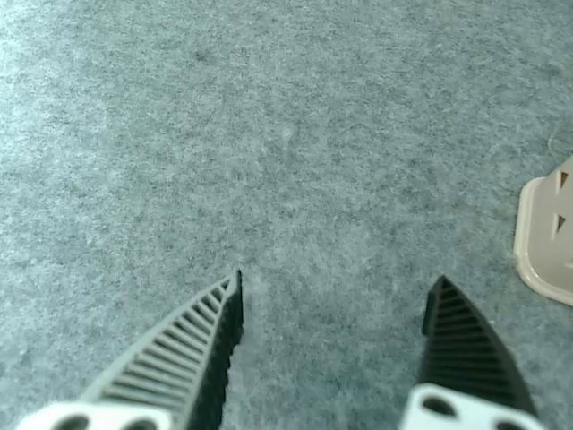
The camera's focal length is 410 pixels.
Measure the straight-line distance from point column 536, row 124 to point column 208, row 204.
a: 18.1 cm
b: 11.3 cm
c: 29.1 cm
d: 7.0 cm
a: 18.1 cm

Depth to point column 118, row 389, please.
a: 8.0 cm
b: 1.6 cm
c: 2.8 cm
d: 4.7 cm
a: 8.0 cm

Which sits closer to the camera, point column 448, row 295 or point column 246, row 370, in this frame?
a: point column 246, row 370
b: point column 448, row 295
b: point column 448, row 295

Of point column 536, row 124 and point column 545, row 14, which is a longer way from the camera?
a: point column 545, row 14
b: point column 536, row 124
a: point column 545, row 14

